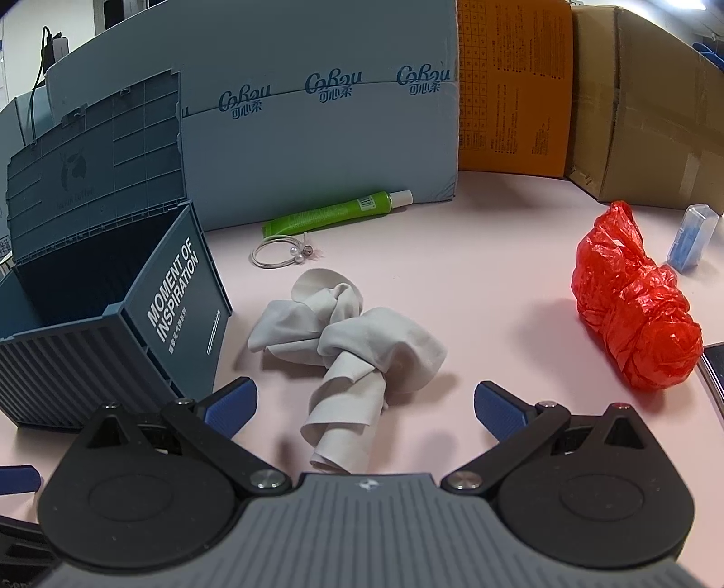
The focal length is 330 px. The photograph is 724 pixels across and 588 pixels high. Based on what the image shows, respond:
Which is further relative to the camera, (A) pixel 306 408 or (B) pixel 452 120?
(B) pixel 452 120

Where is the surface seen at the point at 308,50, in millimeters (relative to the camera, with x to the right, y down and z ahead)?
(-54, -233, 250)

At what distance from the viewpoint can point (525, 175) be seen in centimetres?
44.3

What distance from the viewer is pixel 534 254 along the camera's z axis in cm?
27.8

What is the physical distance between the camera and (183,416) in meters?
0.080

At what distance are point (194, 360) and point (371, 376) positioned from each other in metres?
0.101

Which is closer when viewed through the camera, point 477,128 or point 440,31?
point 440,31

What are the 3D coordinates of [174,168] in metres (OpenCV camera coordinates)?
(-0.124, -0.085, 0.181)

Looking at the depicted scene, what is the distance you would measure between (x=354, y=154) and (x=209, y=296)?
20.7cm

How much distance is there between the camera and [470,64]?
356mm

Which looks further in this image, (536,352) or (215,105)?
(215,105)

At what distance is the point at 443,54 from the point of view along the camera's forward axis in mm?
261

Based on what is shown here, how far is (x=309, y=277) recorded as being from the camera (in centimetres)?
19.4

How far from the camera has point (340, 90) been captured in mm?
278

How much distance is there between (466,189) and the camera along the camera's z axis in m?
0.399

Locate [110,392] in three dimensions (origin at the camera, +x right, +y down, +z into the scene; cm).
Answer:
(-13.2, 4.8, 13.3)

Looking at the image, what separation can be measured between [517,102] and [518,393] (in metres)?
0.407

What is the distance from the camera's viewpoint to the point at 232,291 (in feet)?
0.876

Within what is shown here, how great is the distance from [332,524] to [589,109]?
51.7 cm

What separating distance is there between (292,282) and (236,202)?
14.1 centimetres

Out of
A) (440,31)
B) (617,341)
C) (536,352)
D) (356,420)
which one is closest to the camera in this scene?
(356,420)

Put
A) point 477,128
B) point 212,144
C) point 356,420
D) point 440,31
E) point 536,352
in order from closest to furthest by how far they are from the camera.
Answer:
point 356,420
point 536,352
point 440,31
point 212,144
point 477,128

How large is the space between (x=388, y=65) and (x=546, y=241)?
231mm
